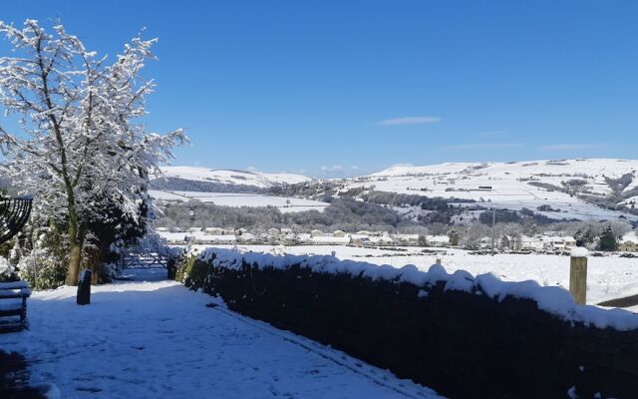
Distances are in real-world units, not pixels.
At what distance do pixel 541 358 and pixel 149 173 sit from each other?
58.7 feet

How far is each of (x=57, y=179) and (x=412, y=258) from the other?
111 ft

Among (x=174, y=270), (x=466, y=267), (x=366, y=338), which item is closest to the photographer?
(x=366, y=338)

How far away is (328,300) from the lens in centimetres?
877

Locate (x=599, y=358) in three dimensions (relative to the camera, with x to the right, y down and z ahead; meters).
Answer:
(2.45, 1.39, 4.52)

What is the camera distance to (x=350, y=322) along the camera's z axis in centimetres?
816

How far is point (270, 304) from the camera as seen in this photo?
1066 cm

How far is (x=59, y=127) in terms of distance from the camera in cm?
1658

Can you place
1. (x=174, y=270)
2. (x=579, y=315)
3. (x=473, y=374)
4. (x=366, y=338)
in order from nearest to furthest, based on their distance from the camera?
(x=579, y=315)
(x=473, y=374)
(x=366, y=338)
(x=174, y=270)

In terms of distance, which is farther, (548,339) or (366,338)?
(366,338)

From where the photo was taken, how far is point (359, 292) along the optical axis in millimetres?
7984

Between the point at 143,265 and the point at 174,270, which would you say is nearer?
the point at 174,270

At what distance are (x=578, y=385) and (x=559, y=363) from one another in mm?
253

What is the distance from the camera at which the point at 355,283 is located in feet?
26.6

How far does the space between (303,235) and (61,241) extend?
55946mm

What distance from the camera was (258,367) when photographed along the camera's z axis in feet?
24.2

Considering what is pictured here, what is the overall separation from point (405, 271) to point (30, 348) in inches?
234

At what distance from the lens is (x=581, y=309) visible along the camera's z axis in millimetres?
4785

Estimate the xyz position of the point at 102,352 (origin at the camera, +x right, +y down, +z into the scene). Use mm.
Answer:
(-3371, 2379, 8062)

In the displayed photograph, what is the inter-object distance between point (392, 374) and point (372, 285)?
1281 millimetres

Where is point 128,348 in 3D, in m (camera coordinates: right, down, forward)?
(-3.08, 2.40, 8.37)

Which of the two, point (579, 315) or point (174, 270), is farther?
point (174, 270)

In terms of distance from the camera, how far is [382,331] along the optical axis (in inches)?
293
